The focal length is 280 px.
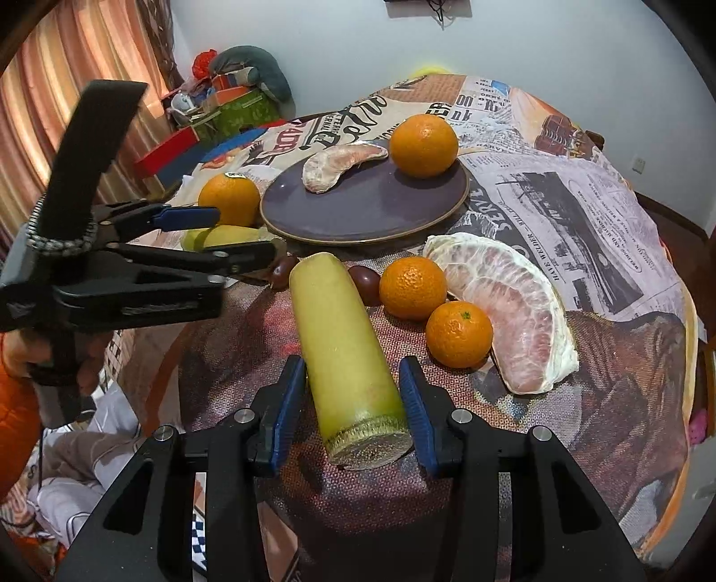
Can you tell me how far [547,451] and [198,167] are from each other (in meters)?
1.158

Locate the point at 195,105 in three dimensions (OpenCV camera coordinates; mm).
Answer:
(-992, -1231, 1257)

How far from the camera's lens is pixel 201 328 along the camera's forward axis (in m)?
0.170

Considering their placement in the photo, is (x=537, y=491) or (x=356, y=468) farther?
(x=356, y=468)

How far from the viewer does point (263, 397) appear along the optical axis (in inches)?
3.44

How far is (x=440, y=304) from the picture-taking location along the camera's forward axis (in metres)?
0.136

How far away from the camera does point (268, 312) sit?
17.2 centimetres

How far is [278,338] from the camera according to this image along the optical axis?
157mm

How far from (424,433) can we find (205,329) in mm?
154

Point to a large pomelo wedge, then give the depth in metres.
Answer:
(515, 313), 0.123 metres

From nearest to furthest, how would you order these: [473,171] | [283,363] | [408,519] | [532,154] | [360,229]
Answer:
[408,519] → [283,363] → [360,229] → [473,171] → [532,154]

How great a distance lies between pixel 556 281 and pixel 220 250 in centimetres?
20.8

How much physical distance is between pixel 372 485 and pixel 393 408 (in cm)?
3.8

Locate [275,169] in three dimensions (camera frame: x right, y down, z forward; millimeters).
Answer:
(-94, -162, 316)

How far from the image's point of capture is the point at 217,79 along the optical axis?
3.749ft

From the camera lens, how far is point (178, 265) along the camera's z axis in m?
0.113

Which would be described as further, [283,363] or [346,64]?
[346,64]

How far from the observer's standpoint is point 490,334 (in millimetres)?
116

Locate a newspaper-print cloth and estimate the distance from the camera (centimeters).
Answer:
[582,224], 18.4 centimeters
